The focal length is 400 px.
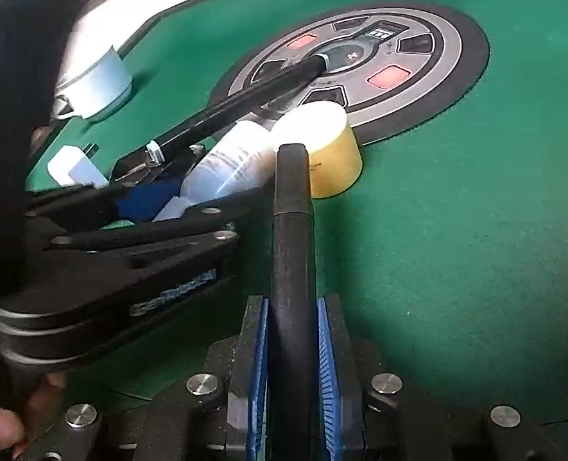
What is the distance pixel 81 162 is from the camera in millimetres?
252

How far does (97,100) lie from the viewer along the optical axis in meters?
0.380

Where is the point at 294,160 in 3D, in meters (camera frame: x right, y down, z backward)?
(0.004, -0.027, -0.148)

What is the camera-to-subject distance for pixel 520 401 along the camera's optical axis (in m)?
0.103

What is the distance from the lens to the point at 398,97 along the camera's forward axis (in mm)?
222

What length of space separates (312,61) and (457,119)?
118 mm

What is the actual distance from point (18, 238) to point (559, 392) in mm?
169

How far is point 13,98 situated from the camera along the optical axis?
0.076 meters

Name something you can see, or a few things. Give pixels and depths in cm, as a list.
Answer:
- black marker (292, 238): 12.5 cm
- bottle (226, 159): 19.0 cm

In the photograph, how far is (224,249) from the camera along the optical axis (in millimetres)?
130

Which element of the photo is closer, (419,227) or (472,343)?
(472,343)

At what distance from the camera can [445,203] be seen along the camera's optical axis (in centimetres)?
16.5

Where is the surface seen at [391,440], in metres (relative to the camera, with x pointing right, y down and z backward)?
(0.020, 0.040, -0.066)

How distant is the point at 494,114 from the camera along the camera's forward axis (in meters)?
0.186

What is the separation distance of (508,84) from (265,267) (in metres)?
0.175

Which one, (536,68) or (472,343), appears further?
(536,68)

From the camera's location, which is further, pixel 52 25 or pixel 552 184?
pixel 552 184

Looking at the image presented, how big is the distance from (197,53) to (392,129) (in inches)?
11.95
